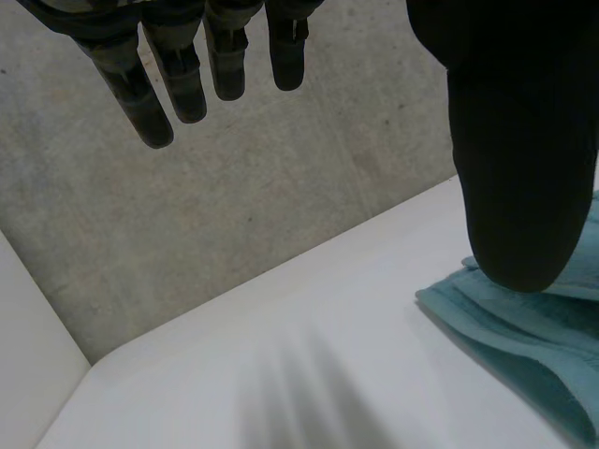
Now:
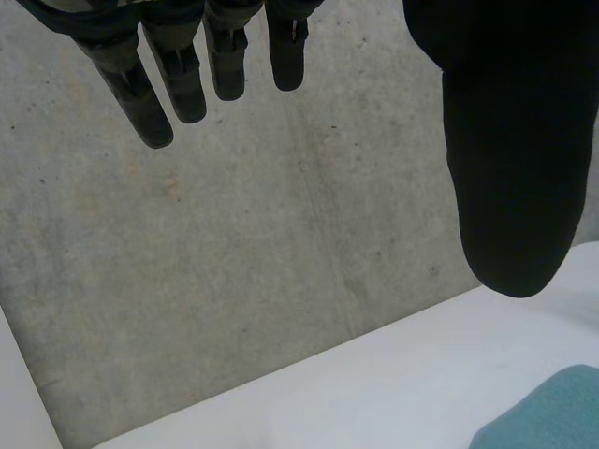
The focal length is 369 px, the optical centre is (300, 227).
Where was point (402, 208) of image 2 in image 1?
[409, 67]
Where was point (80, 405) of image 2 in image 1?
[91, 310]
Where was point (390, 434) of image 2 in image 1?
[414, 272]
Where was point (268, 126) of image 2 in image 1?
out of view
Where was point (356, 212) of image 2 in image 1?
[356, 77]
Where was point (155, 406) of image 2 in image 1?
[169, 306]
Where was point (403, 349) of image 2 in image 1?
[424, 212]
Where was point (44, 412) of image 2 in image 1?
[56, 316]
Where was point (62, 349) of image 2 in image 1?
[62, 253]
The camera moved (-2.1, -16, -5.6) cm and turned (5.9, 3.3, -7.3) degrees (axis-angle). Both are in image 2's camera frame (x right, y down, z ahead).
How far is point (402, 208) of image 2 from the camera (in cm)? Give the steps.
Same point in image 1: (409, 67)
Lens distortion: small
Without the rotation = (409, 67) rotated by (-5.9, -3.3, 7.3) degrees = (399, 125)
Disparity in y = 125 - 208 = -83 px
Pixels from centre = 125 - 227 = -102 px
Depth = (focal length * move down - pixels from centre * move ahead) / disparity = (369 * (-16) - (-102) * (-5.6)) / (-83) = (-5904 - 571.2) / (-83) = -6475.2 / (-83) = 78.0 cm
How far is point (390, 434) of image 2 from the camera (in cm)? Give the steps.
Same point in image 1: (414, 272)
Lens distortion: small
Without the rotation = (414, 272) rotated by (-5.9, -3.3, 7.3) degrees = (384, 323)
Disparity in y = 323 - 434 = -111 px
Pixels from centre = 323 - 227 = 96 px
Depth = (focal length * move down - pixels from centre * move ahead) / disparity = (369 * (-16) - 96 * (-5.6)) / (-111) = (-5904 - (-537.6)) / (-111) = -5366.4 / (-111) = 48.3 cm
